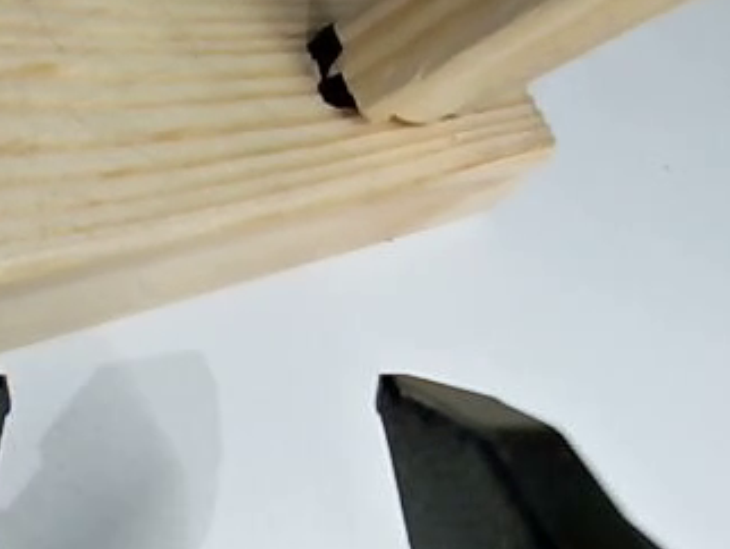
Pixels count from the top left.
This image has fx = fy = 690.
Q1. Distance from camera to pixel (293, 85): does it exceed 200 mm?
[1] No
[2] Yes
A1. [1]

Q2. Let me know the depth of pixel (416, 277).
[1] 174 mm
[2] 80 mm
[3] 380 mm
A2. [1]

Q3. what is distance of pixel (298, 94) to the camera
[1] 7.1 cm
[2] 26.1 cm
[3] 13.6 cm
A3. [3]

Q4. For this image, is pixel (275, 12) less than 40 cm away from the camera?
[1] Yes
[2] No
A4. [1]

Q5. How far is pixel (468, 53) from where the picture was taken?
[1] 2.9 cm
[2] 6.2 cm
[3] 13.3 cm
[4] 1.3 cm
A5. [3]

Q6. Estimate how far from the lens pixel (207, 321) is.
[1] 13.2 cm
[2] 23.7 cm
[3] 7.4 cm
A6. [1]

